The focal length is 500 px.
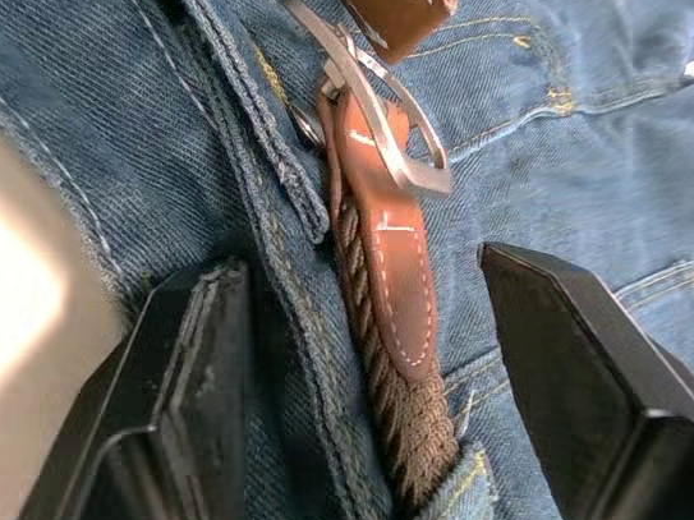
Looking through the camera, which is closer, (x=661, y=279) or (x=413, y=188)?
(x=413, y=188)

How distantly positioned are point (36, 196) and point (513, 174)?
0.406 ft

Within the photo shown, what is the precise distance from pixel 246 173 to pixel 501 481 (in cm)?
8.9

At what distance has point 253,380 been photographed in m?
0.092

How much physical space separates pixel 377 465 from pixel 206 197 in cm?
5.7

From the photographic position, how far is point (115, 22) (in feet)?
0.280

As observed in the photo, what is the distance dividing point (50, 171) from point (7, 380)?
36 millimetres

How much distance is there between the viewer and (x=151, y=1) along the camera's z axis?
0.288ft

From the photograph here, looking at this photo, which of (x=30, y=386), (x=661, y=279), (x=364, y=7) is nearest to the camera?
(x=30, y=386)

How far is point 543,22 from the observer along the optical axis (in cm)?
17.6

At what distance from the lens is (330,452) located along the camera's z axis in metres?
0.086

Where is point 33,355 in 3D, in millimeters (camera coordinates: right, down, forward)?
(-54, 16, 84)

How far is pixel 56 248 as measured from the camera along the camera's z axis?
0.294 feet

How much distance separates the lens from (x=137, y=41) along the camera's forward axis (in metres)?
0.086

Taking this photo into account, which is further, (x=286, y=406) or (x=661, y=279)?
(x=661, y=279)

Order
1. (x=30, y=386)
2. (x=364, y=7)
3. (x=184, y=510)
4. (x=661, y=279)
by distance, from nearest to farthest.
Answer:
(x=184, y=510) → (x=30, y=386) → (x=364, y=7) → (x=661, y=279)

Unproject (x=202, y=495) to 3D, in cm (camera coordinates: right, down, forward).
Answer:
(-1.9, 3.0, 6.5)

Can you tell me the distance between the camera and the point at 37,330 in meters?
0.085

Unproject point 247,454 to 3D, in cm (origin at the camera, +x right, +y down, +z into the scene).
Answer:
(-1.7, 3.4, 8.7)

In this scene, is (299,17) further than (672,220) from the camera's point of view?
No

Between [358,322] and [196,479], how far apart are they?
0.134 feet

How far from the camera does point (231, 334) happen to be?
80mm
